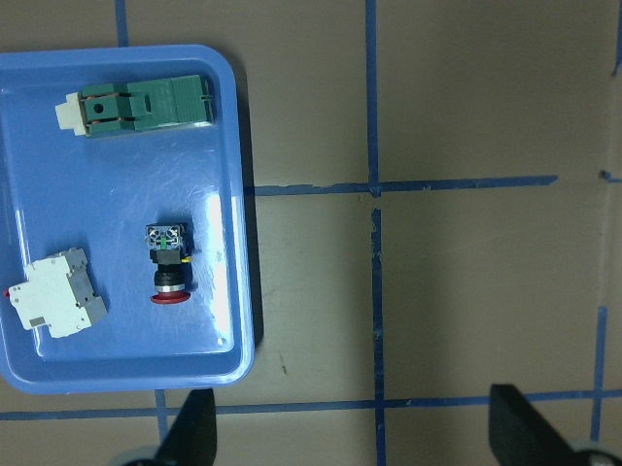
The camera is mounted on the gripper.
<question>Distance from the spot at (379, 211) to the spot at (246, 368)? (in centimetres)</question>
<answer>My estimate is 21.0 cm.</answer>
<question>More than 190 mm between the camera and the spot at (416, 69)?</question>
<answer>yes</answer>
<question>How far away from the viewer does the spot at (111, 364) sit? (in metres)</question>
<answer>The spot at (111, 364) sits about 0.481 m away.</answer>
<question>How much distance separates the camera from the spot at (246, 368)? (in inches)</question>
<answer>Looks like 18.0 in.</answer>
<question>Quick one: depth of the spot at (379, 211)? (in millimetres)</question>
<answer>Approximately 462 mm.</answer>
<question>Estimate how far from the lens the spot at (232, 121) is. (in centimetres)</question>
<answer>It's 42.0 cm away.</answer>
